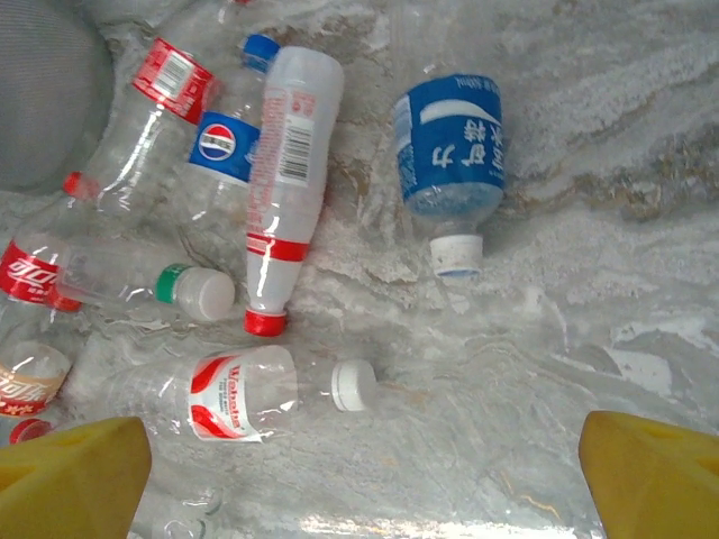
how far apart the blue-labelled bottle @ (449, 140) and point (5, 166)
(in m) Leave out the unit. 0.439
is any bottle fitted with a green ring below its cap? Yes, one clear bottle has a green ring below its white cap.
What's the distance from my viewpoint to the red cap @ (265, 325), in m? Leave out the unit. 0.322
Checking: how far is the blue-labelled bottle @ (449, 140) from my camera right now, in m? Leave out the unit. 0.245
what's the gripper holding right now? Nothing, it's empty.
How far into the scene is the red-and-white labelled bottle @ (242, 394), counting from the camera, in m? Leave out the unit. 0.278
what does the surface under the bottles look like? It has a grey and white marble-like pattern with streaky veins.
